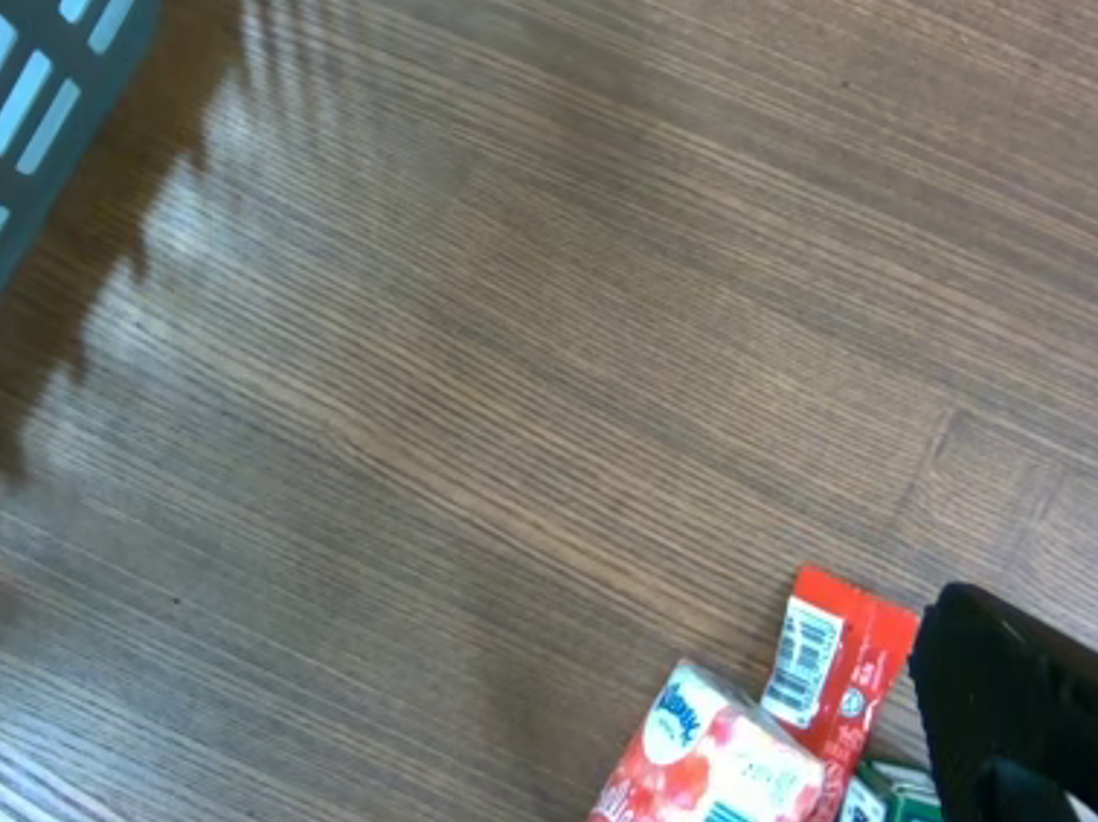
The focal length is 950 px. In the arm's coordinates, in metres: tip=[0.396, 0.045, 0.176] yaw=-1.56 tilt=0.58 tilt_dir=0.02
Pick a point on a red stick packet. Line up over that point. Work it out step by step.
Red stick packet: pixel (849, 634)
Spot straight below the gripper: (454, 498)
Error right in the image ≈ 0.115 m
Error up in the image ≈ -0.038 m
Image right, in the arm's axes = (cos(yaw), sin(yaw)) = (cos(-1.56), sin(-1.56)) = (0.011, -1.000)
Image up, in the arm's axes = (-sin(yaw), cos(yaw)) = (1.000, 0.011)
Move = error right × image right + error up × image up = 0.115 × (0.011, -1.000) + (-0.038) × (1.000, 0.011) = (-0.037, -0.115) m
Goal = tip + move = (0.396, 0.045) + (-0.037, -0.115) = (0.359, -0.070) m
Length of the move = √((-0.037)² + (-0.115)²) = 0.121 m
Already lined up (within 0.02 m)? 0.121 ≥ 0.02, so no
